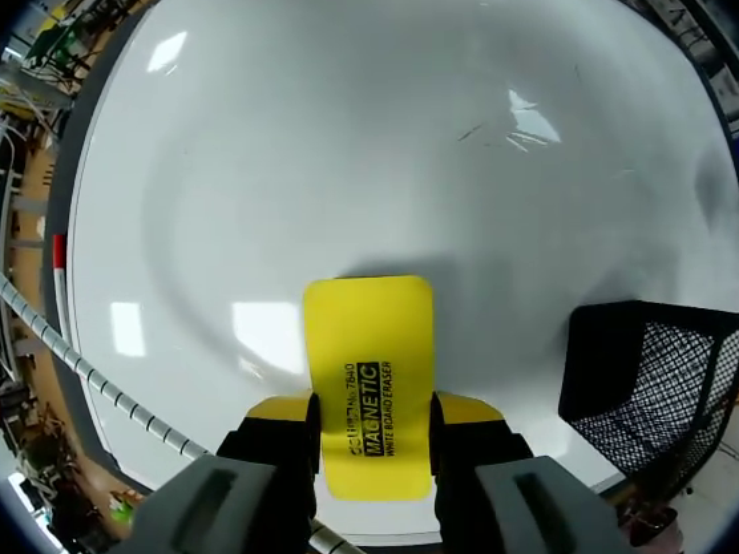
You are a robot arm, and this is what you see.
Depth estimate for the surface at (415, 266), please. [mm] About 132 mm from the camera.
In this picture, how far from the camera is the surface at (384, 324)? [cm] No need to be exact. The depth is 10 cm.
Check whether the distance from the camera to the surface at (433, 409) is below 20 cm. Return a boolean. True
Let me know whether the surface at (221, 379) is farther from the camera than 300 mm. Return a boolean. False
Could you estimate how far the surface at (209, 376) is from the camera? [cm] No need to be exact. It's roughly 14 cm from the lens.
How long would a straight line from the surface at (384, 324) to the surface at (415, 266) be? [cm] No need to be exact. approx 4 cm
